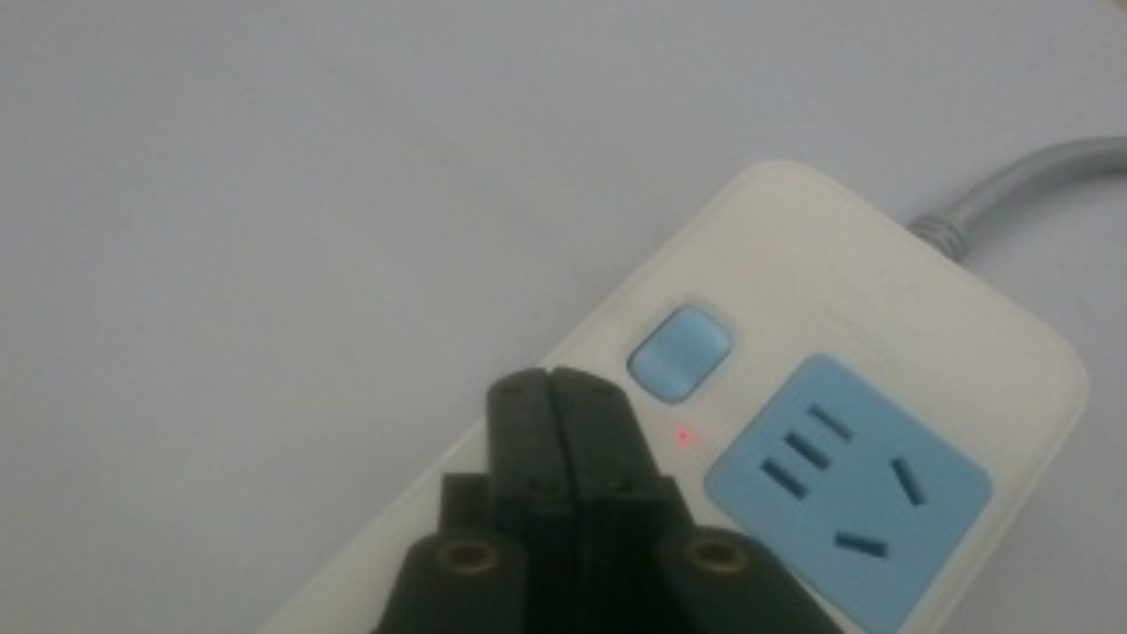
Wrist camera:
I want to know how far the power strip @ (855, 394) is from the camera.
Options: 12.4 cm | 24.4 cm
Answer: 12.4 cm
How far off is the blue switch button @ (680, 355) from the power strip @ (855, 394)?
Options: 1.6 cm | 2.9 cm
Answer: 2.9 cm
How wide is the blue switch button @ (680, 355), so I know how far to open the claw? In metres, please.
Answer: 0.011 m.
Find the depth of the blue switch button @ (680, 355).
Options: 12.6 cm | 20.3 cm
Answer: 12.6 cm
